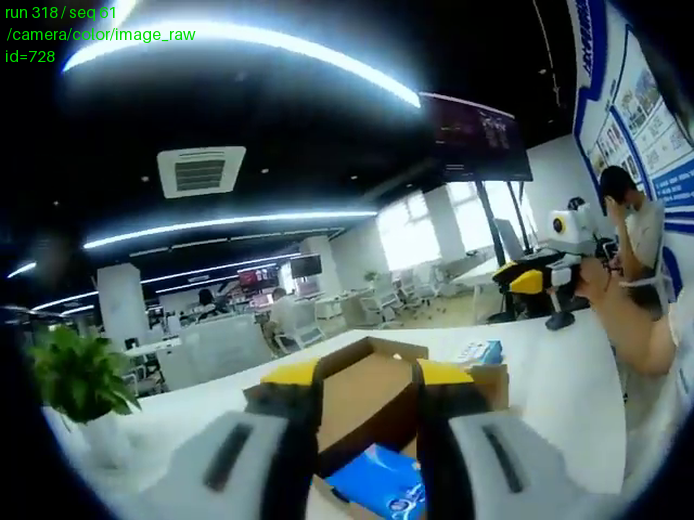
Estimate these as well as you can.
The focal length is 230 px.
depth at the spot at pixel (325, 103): 1.85 m
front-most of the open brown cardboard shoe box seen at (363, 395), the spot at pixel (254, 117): the open brown cardboard shoe box seen at (363, 395)
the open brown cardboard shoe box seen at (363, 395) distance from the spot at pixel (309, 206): 4.31 m
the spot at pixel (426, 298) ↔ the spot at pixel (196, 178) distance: 3.95 m
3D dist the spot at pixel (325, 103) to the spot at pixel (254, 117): 0.72 m
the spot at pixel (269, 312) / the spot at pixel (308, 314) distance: 0.65 m
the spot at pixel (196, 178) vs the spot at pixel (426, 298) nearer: the spot at pixel (196, 178)
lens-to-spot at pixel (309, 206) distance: 4.28 m
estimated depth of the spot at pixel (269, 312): 2.95 m
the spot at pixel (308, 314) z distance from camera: 2.78 m
